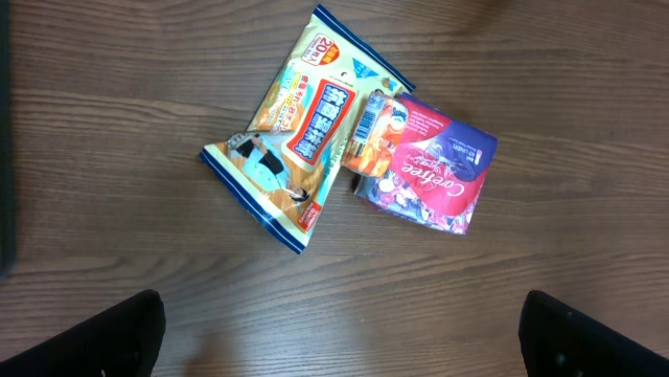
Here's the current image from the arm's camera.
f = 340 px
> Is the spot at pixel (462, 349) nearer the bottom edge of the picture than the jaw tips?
yes
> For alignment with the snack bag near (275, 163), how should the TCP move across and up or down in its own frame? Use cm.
left 5.9; down 5.2
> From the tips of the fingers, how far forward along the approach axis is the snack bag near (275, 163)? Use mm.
240
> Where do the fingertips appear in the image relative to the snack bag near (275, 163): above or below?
below
